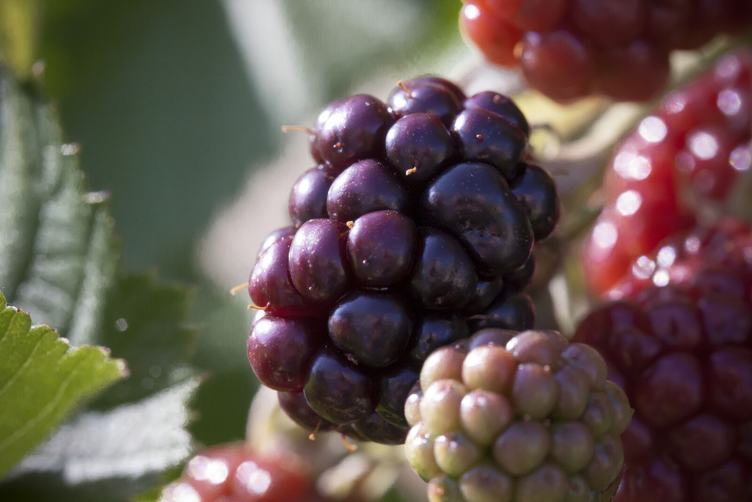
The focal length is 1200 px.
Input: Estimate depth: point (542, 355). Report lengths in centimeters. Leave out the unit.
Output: 6.4
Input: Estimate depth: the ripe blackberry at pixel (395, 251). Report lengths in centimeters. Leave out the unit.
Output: 6.7
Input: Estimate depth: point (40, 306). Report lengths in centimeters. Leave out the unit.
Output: 8.5
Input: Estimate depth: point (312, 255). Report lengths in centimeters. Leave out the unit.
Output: 6.8
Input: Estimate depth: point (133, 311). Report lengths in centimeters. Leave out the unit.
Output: 8.6
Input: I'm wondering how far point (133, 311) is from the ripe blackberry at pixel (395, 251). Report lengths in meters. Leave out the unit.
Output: 0.026
